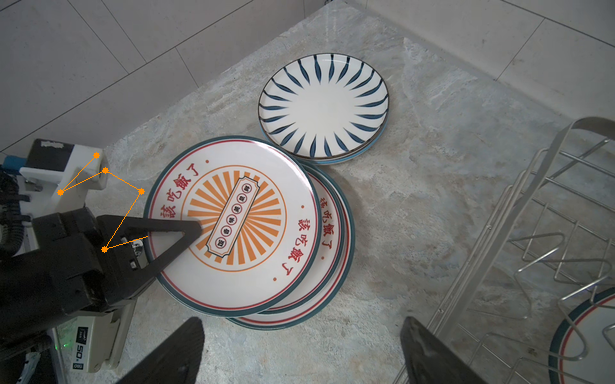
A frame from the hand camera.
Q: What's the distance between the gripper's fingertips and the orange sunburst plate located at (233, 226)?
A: 16.1cm
